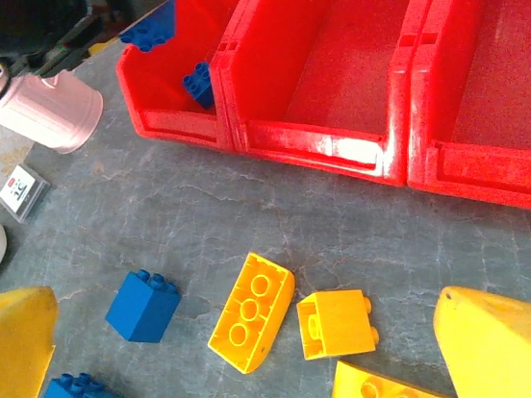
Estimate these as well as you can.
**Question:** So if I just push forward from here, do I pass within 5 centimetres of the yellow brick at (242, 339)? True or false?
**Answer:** false

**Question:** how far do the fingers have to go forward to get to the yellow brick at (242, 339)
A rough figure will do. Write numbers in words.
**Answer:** nine centimetres

